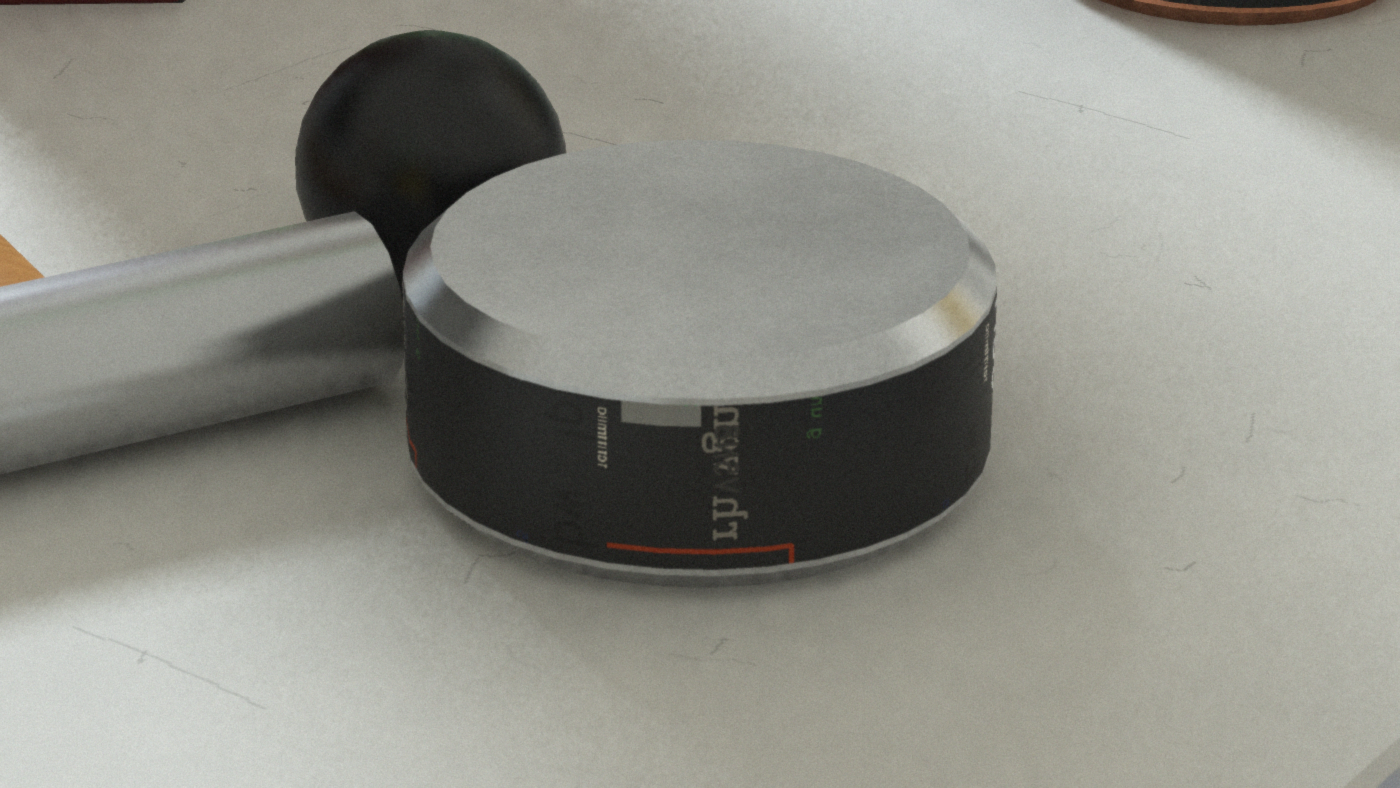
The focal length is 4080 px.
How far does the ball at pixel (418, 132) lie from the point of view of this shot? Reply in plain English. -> That's 62.1 centimeters.
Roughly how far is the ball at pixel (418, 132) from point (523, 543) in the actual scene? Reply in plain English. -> About 8.4 centimeters, straight-line.
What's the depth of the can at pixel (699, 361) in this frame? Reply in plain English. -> It's 54.8 centimeters away.
